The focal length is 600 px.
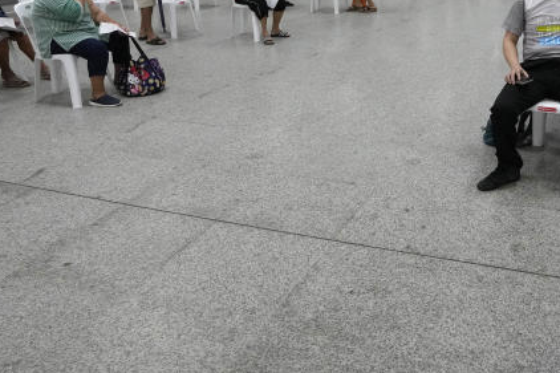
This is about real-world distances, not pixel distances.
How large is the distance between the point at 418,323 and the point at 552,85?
5.57ft

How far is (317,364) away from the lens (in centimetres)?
226

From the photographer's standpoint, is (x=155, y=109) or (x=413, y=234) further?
(x=155, y=109)

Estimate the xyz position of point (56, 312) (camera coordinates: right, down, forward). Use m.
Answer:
(-0.89, 0.49, 2.77)

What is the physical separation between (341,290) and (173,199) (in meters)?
1.36

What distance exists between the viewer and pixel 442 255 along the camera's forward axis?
9.10 ft

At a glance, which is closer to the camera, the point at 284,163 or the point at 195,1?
the point at 284,163

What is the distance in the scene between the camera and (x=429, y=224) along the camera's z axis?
3.03 meters

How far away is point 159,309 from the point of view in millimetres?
2686

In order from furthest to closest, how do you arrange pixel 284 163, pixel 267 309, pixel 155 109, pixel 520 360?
1. pixel 155 109
2. pixel 284 163
3. pixel 267 309
4. pixel 520 360

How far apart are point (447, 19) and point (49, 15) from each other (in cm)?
523

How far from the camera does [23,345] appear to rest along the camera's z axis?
260 centimetres

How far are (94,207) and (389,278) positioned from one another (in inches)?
70.9

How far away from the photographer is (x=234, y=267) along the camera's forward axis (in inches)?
114

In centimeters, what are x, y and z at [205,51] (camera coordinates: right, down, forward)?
(-86, -163, 725)

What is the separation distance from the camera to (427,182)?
11.4 feet

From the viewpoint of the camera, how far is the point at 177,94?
564 centimetres

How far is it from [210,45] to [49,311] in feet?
17.1

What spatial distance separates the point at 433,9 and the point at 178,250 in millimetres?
7125

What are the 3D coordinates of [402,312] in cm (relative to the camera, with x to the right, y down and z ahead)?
(50, 50, 245)

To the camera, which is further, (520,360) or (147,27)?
(147,27)

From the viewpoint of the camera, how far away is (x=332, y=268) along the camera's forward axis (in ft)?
9.17

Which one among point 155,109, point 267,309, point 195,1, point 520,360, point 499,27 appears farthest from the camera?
point 195,1
